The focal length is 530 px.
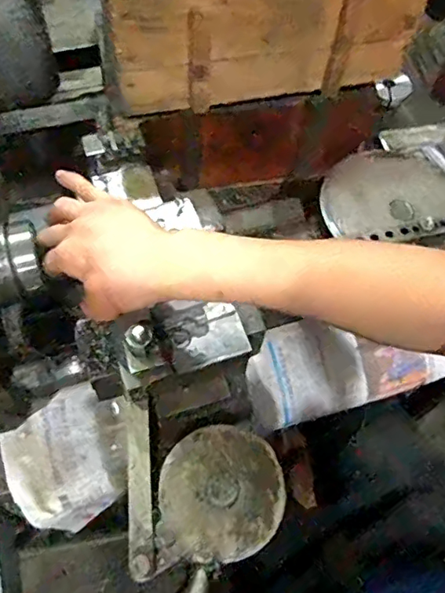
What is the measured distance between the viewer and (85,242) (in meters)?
0.382

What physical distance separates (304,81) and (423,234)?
0.772 feet

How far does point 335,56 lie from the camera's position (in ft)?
2.025

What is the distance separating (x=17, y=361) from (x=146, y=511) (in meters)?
0.197

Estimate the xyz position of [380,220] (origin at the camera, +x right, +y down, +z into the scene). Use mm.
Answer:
(183, -89, 614)

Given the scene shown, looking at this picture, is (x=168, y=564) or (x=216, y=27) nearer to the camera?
(x=168, y=564)

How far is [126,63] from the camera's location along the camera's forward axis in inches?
22.10

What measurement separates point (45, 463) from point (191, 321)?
0.267 meters

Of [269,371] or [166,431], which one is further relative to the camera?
[269,371]

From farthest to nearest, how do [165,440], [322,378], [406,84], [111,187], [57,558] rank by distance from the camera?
[57,558], [406,84], [322,378], [111,187], [165,440]

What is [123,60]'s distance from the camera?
55.6cm

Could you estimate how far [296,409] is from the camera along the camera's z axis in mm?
636

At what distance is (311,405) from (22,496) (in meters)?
0.342

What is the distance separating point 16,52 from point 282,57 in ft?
1.057

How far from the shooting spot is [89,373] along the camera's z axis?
0.516 m

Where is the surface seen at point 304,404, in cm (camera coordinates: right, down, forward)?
(9.6, 12.7, 63.7)

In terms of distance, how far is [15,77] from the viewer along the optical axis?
0.634 metres

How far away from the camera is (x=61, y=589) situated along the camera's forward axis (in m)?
1.137

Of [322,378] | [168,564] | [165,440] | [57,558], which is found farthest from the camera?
[57,558]

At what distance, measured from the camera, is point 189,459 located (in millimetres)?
437

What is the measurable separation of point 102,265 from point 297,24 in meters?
0.367

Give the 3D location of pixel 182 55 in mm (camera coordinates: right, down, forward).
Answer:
(-44, -265, 562)

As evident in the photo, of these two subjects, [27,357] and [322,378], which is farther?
[322,378]
